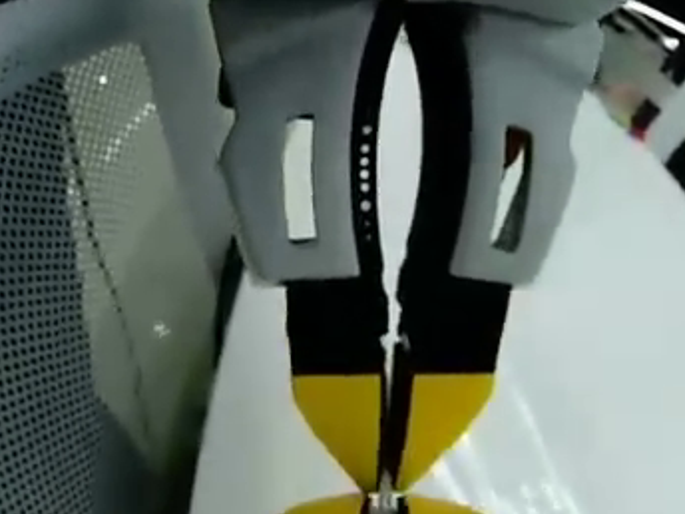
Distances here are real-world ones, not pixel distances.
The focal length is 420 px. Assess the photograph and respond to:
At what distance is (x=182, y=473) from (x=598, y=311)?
37.4 centimetres

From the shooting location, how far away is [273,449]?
6.98 inches

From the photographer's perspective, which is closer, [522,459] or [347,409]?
[347,409]

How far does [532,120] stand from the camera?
0.084 meters

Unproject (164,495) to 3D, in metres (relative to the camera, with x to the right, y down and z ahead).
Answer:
(-0.080, 0.101, 0.151)

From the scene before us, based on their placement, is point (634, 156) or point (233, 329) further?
point (634, 156)

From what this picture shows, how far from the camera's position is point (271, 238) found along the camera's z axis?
0.098 metres

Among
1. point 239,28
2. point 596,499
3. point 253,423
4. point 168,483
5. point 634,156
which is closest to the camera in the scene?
point 239,28

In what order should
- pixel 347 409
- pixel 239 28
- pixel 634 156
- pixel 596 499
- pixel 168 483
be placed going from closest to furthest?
pixel 239 28 → pixel 347 409 → pixel 168 483 → pixel 596 499 → pixel 634 156

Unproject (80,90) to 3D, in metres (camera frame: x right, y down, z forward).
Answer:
(-0.105, -0.067, 0.136)

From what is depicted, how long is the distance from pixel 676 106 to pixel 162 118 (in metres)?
3.142

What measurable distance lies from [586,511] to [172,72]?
1.152 ft

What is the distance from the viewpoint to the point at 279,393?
19.8 cm

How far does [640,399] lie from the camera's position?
287mm

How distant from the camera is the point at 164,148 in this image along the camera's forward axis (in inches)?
7.87

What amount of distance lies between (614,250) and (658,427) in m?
0.263

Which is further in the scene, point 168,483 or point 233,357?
point 233,357

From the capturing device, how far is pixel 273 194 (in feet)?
0.309

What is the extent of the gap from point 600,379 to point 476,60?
0.308 m

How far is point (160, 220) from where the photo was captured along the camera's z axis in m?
0.206

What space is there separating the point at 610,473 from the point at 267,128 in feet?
0.989

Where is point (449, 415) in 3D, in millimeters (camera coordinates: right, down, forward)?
(30, 45, 110)

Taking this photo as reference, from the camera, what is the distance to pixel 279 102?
86 mm
